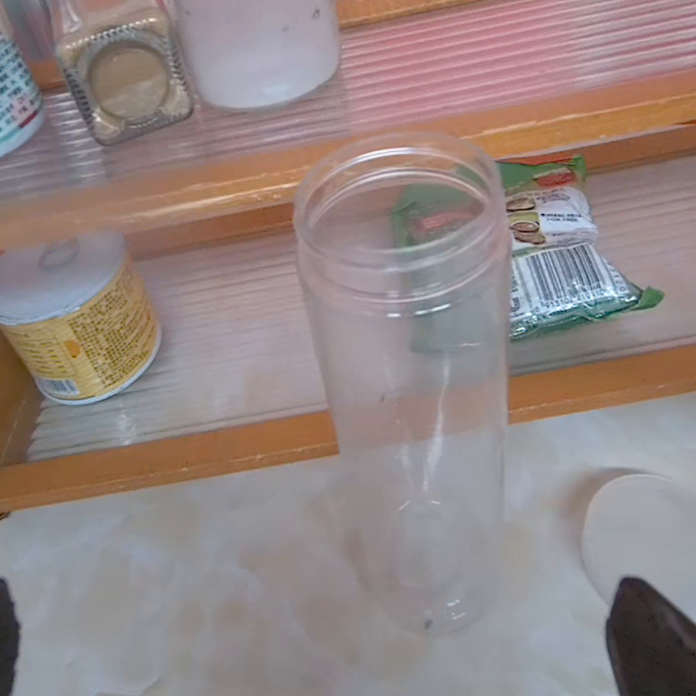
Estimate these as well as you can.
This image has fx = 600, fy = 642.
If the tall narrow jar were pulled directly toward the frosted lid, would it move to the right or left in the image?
Right.
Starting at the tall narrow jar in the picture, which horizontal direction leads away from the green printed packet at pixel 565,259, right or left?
Left.
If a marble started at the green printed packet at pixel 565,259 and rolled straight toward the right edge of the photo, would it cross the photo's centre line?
No.
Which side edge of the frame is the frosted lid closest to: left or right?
Right.
